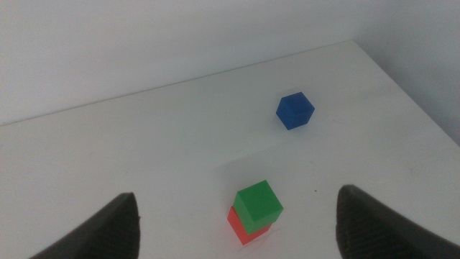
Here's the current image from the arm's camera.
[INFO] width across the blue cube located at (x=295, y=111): 3 inches
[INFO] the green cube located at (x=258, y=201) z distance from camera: 18 inches
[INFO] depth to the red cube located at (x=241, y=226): 20 inches
